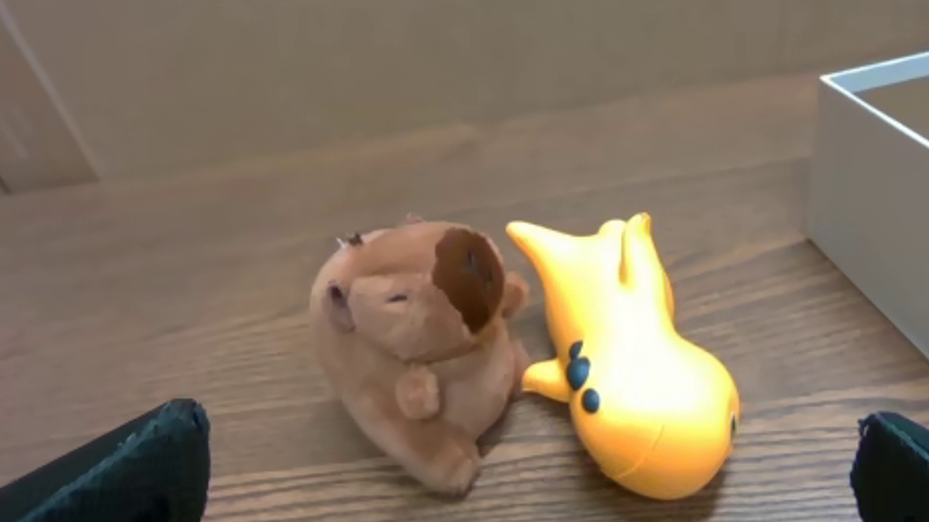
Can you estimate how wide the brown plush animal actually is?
roughly 10.0 centimeters
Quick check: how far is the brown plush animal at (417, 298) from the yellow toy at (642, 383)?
roughly 8.8 centimeters
